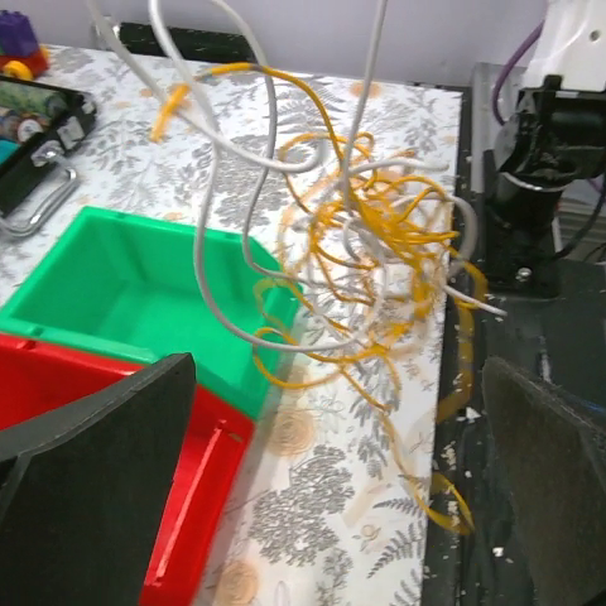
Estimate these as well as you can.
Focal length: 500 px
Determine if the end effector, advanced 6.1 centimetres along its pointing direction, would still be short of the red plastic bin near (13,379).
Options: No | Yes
Yes
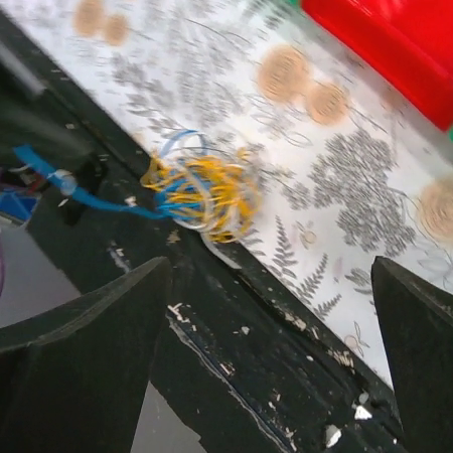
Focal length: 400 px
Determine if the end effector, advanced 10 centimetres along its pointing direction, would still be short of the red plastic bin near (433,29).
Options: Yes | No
Yes
